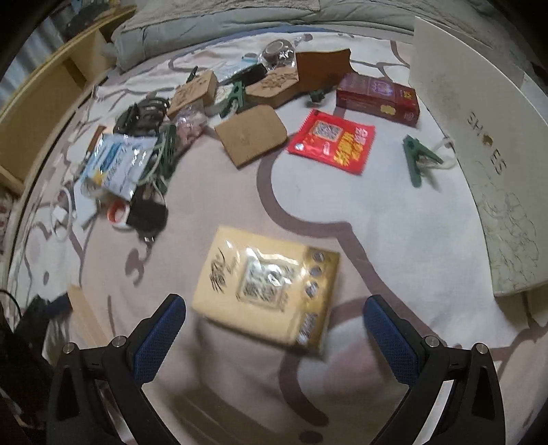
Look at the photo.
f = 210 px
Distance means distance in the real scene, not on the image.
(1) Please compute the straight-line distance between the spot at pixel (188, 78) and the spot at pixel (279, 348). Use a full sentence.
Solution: distance from the spot at pixel (188, 78) to the spot at pixel (279, 348) is roughly 38.0 centimetres
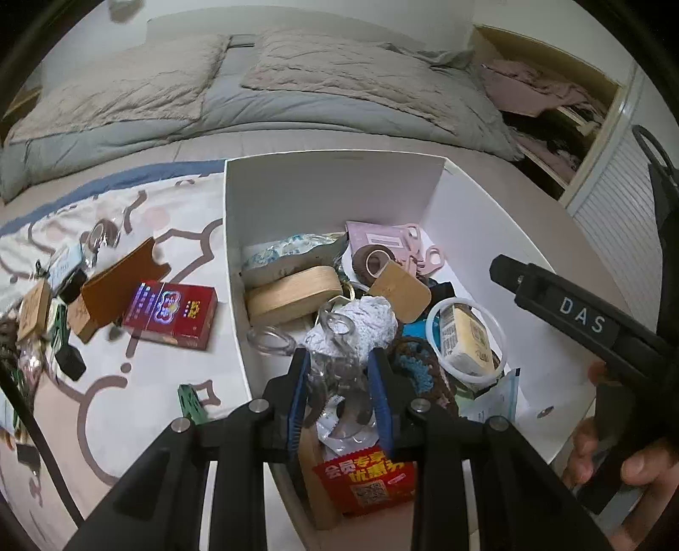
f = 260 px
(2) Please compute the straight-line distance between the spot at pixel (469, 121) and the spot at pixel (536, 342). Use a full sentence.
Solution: distance from the spot at pixel (469, 121) to the spot at pixel (536, 342) is roughly 85.8 centimetres
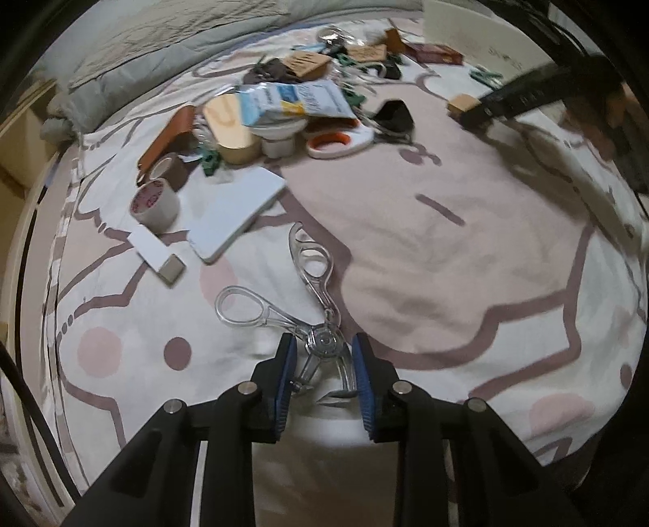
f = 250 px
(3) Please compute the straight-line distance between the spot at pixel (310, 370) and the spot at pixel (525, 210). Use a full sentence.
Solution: distance from the spot at pixel (310, 370) to the spot at pixel (525, 210) is roughly 19.3 centimetres
